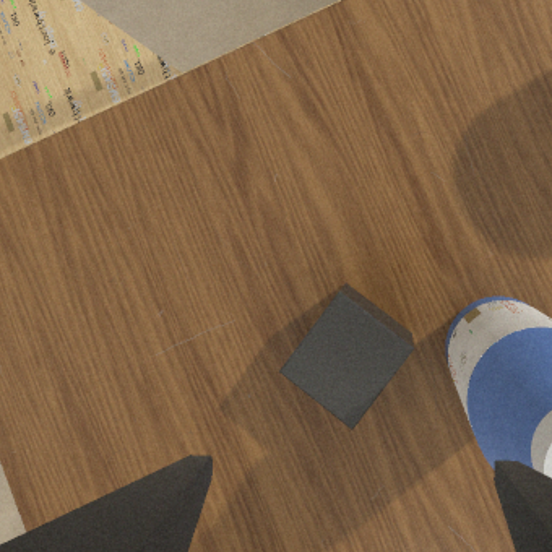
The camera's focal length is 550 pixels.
Along the tool axis, the block located at <349, 356> sits beyond the tool tip by 12.1 centimetres.
Measured from the fingertips, the surface at <7, 406> is 26.2 centimetres away.
